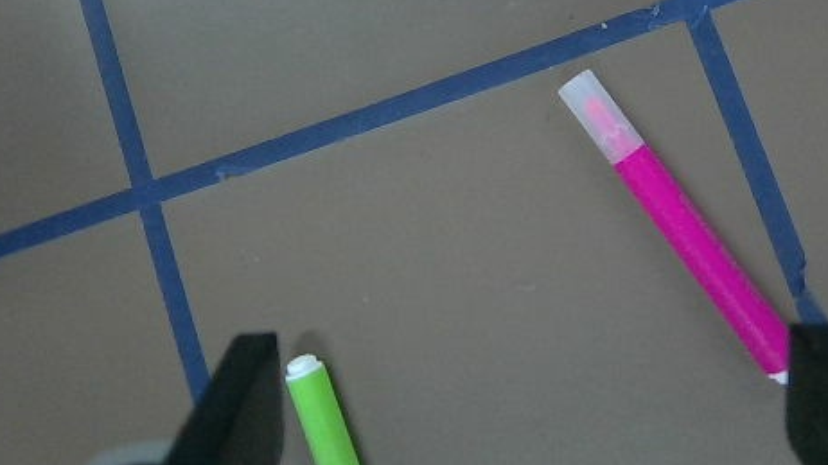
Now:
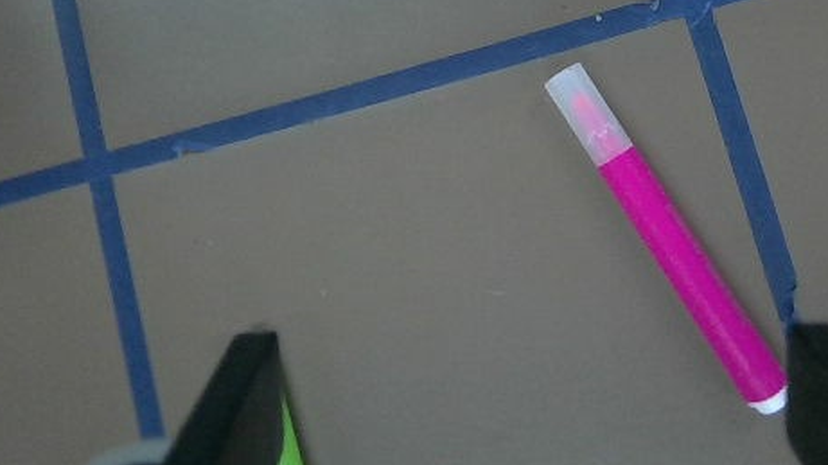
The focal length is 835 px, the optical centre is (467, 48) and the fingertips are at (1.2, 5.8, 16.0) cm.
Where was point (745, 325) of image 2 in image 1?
[759, 303]
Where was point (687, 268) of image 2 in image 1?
[702, 254]
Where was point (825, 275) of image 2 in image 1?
out of view
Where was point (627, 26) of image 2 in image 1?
[631, 31]
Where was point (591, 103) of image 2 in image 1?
[603, 106]
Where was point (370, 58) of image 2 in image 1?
[393, 77]
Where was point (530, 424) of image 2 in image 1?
[566, 409]
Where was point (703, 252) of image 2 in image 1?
[716, 238]
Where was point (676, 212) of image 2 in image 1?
[689, 203]
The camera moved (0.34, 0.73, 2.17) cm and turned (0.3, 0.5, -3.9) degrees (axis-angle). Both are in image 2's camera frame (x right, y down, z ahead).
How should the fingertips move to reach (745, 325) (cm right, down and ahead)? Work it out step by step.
In image 1: (759, 303)
Lens distortion: small, but the point shifts too little to triangulate reliably
Estimated depth ≈ 28.1 cm
Right of the camera = (x - centre x) * depth / focal length = (745 - 467) * 28.1 / 835 = 9.4 cm
Down from the camera = (y - centre y) * depth / focal length = (325 - 48) * 28.1 / 835 = 9.3 cm
From the fingertips = (right, down, depth) - fingertips = (9.4, 9.3, 28.1) - (1.2, 5.8, 16.0) = (8.2, 3.5, 12.1) cm
If I closed now, would that point be between the fingertips? no
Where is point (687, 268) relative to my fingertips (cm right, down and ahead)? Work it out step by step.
In image 1: (702, 254)
Lens distortion: small
With the camera's turn undone = (702, 254) rotated by (-0.3, -0.5, 3.9) degrees = (680, 273)
Parallax in x = 680 - 687 = -7 px, too small to triangulate
Estimated depth ≈ 28.4 cm
Right of the camera = (x - centre x) * depth / focal length = (687 - 467) * 28.4 / 835 = 7.5 cm
Down from the camera = (y - centre y) * depth / focal length = (268 - 48) * 28.4 / 835 = 7.5 cm
From the fingertips = (right, down, depth) - fingertips = (7.5, 7.5, 28.4) - (1.2, 5.8, 16.0) = (6.3, 1.7, 12.4) cm
If I closed now, would that point be between the fingertips? no
